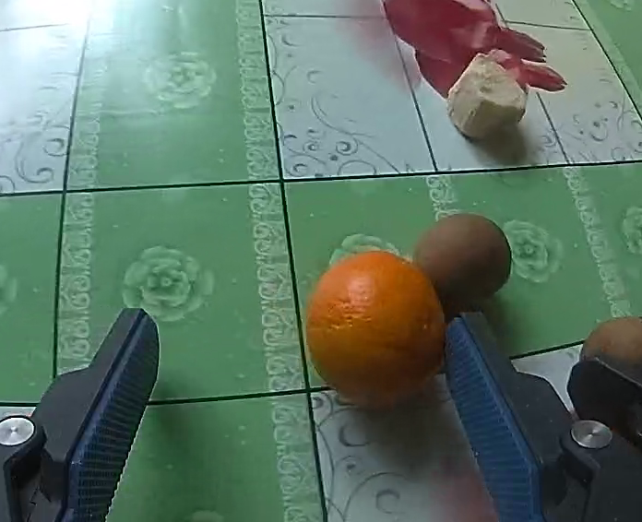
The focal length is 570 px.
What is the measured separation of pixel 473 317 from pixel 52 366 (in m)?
0.098

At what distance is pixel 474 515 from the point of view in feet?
0.414

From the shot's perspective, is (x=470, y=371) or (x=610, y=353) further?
(x=610, y=353)

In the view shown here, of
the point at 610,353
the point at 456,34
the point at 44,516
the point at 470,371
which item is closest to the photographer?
the point at 44,516

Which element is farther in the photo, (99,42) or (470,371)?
(99,42)

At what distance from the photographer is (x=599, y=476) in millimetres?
71

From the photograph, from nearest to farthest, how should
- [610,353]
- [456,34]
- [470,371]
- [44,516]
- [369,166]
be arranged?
[44,516] < [470,371] < [610,353] < [369,166] < [456,34]

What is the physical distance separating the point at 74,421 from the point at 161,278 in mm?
62

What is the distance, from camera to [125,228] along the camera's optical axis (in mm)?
144

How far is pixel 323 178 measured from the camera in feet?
0.524

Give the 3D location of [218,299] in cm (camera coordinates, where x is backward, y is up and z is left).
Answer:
(-14.0, -1.0, 2.5)

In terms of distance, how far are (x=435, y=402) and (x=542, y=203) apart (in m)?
0.073

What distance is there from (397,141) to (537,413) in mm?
104

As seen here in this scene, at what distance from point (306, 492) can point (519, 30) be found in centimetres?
18.3

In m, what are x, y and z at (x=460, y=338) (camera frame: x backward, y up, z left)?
(-0.112, -0.016, -0.028)

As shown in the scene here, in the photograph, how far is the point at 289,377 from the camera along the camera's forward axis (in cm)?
13.5

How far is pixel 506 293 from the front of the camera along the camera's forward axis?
0.501 feet

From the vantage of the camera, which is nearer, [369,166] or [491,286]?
[491,286]

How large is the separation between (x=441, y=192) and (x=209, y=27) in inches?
3.74

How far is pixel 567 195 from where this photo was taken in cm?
17.1

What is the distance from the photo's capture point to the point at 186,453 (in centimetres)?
12.3

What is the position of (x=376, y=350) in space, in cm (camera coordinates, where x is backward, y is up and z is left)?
(-11.4, -1.8, -1.1)

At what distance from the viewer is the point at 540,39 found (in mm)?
202
